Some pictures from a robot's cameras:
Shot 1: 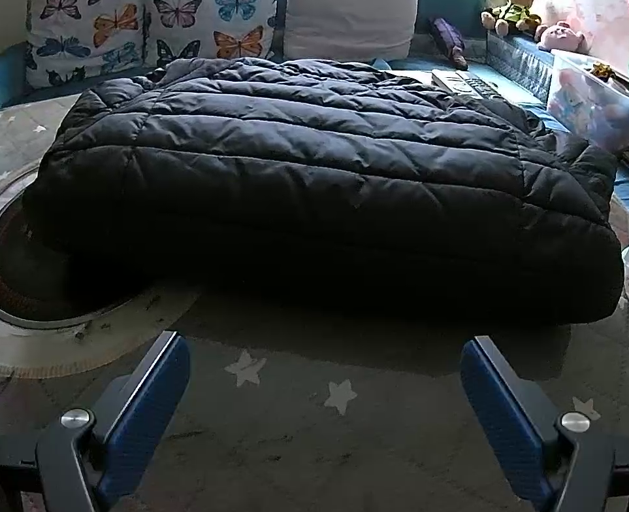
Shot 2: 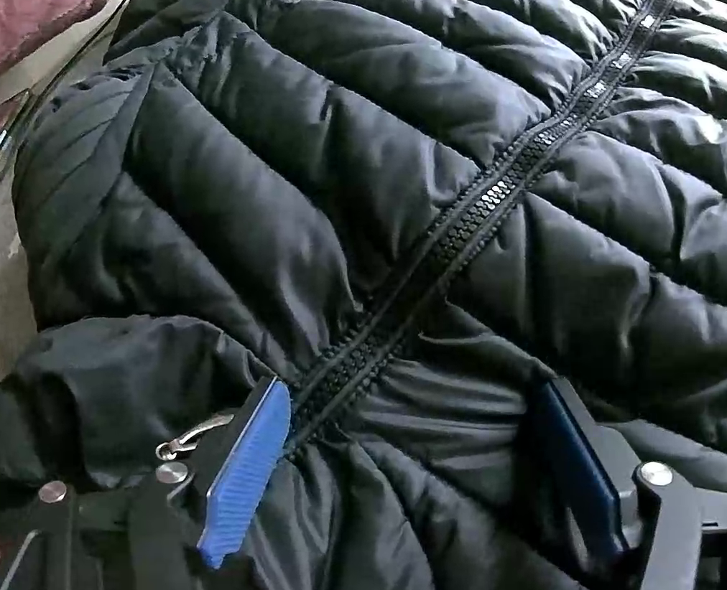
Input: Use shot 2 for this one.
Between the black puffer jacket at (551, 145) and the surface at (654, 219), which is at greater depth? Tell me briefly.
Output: Farther: the black puffer jacket at (551, 145)
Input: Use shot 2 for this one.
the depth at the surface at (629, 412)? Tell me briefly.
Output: 3.8 inches, roughly.
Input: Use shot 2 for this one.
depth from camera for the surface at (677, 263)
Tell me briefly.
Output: 4.0 inches, roughly.
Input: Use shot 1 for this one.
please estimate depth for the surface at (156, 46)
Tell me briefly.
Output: Close to 52.9 inches.
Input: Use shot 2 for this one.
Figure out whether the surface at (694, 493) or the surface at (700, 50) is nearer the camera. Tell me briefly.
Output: Closer: the surface at (694, 493)
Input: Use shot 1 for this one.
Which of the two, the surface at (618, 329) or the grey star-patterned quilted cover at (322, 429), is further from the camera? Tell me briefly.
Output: The surface at (618, 329) is further away.
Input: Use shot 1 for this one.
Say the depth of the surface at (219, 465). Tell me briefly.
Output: About 6.8 inches from the camera.
